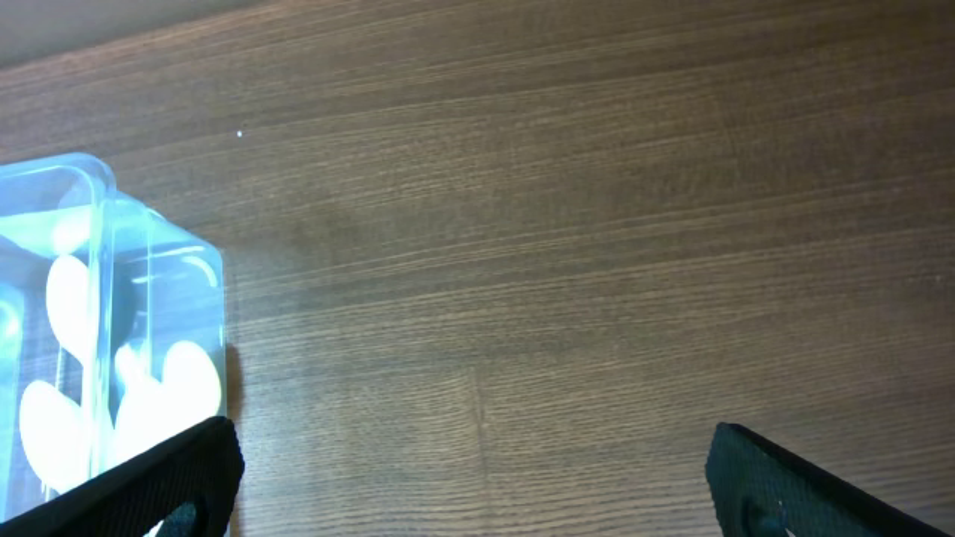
the container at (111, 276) along-axis offset from the gripper tips (cm): 19.1
the container left or right of hand: left
